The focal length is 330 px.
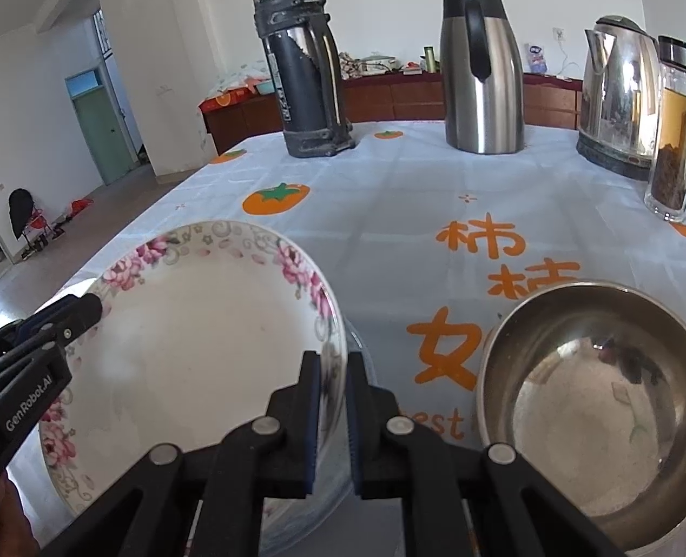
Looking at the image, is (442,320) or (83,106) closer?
(442,320)

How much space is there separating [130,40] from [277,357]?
4.202 m

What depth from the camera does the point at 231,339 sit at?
0.524ft

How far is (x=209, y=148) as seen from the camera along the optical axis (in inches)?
112.52

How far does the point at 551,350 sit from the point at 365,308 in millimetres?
131

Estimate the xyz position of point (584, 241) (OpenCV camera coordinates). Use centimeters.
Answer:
(22.0, -3.3, 24.3)

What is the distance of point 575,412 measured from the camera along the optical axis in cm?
11.1

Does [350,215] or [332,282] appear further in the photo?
[350,215]

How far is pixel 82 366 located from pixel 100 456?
55 millimetres

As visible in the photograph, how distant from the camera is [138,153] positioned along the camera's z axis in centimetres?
500.5

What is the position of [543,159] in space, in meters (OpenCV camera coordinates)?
(0.294, -0.172, 0.398)

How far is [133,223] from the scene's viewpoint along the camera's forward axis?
0.475 metres

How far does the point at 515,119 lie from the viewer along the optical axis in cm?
40.0

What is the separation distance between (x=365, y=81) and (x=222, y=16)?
1.634m

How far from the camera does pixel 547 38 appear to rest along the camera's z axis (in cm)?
150.3

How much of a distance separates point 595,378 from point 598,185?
34.0 cm

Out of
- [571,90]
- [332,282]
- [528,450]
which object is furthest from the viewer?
[571,90]

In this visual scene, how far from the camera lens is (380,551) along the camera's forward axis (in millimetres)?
108

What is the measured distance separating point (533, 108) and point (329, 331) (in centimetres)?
217.8

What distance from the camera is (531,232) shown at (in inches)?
10.55

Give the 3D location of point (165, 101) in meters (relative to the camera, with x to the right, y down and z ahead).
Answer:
(-1.893, -1.927, 2.842)

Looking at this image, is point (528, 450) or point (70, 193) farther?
point (70, 193)

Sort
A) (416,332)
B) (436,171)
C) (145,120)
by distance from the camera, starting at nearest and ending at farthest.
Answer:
(416,332), (436,171), (145,120)
